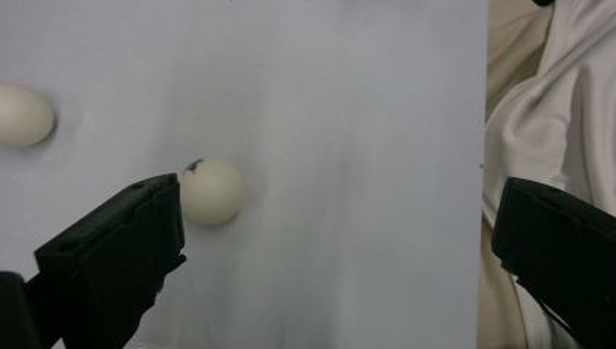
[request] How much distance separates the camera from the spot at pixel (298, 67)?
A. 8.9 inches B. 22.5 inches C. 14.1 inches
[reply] A
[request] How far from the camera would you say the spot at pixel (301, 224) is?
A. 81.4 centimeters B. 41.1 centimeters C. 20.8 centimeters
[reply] C
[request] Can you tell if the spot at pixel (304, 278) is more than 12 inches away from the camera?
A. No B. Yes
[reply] A
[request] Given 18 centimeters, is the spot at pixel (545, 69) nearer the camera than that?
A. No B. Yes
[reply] A
